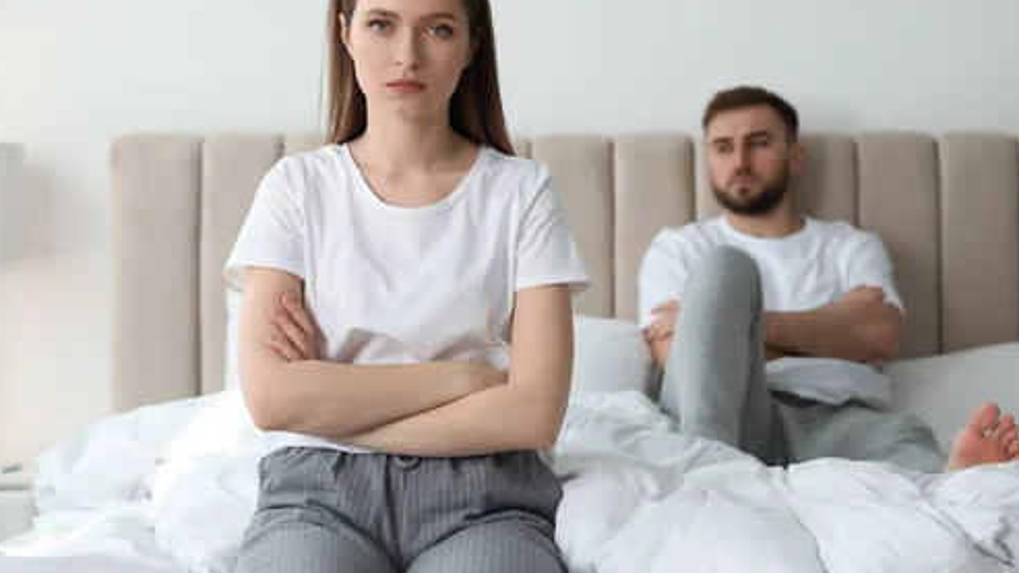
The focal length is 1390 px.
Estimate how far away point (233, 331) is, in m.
2.783
